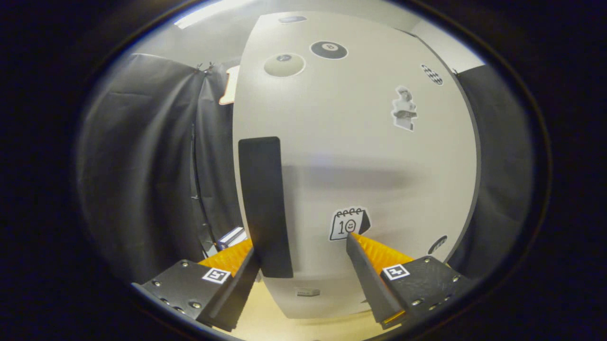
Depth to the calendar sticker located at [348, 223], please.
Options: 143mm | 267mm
143mm
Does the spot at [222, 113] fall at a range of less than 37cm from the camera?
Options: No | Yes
No
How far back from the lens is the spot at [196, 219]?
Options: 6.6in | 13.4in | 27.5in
27.5in
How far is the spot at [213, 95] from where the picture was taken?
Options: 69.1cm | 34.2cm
69.1cm
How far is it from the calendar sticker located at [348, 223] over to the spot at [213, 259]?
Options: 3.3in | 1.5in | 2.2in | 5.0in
5.0in
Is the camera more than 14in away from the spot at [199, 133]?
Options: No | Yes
Yes
